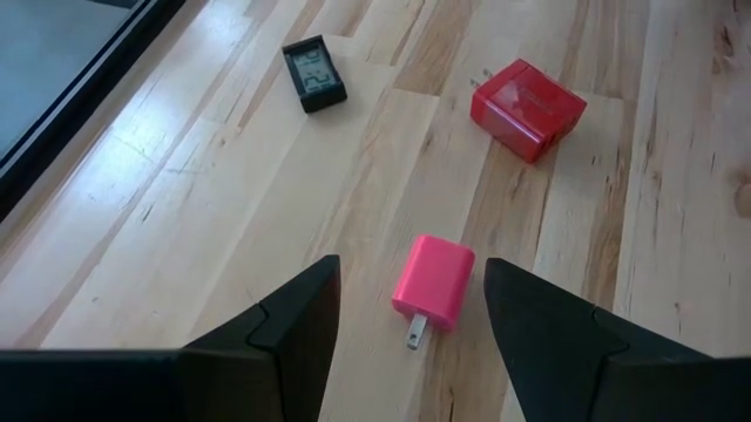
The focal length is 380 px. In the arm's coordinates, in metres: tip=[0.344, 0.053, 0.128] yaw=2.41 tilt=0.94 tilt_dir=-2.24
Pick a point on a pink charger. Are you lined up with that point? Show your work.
Pink charger: at (434, 279)
Spot straight below the gripper: (414, 367)
Offset right in the image ≈ 0.012 m
Offset up in the image ≈ 0.033 m
Image right, in the arm's axes = (cos(yaw), sin(yaw)) = (cos(2.41), sin(2.41)) = (-0.744, 0.668)
Image up, in the arm's axes = (-sin(yaw), cos(yaw)) = (-0.668, -0.744)
Move = offset right · image right + offset up · image up = 0.012 · (-0.744, 0.668) + 0.033 · (-0.668, -0.744) = (-0.031, -0.017) m
Target = tip + move = (0.344, 0.053) + (-0.031, -0.017) = (0.313, 0.036) m
Length of the move = √((-0.031)² + (-0.017)²) = 0.035 m
Lined up (within 0.02 m)? 0.035 ≥ 0.02, so no
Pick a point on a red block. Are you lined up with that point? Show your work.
Red block: at (528, 108)
Spot straight below the gripper: (414, 367)
Offset right in the image ≈ 0.079 m
Offset up in the image ≈ 0.144 m
Image right, in the arm's axes = (cos(yaw), sin(yaw)) = (cos(2.41), sin(2.41)) = (-0.744, 0.668)
Image up, in the arm's axes = (-sin(yaw), cos(yaw)) = (-0.668, -0.744)
Move = offset right · image right + offset up · image up = 0.079 · (-0.744, 0.668) + 0.144 · (-0.668, -0.744) = (-0.155, -0.054) m
Target = tip + move = (0.344, 0.053) + (-0.155, -0.054) = (0.189, -0.001) m
Length of the move = √((-0.155)² + (-0.054)²) = 0.164 m
Lined up (within 0.02 m)? 0.164 ≥ 0.02, so no
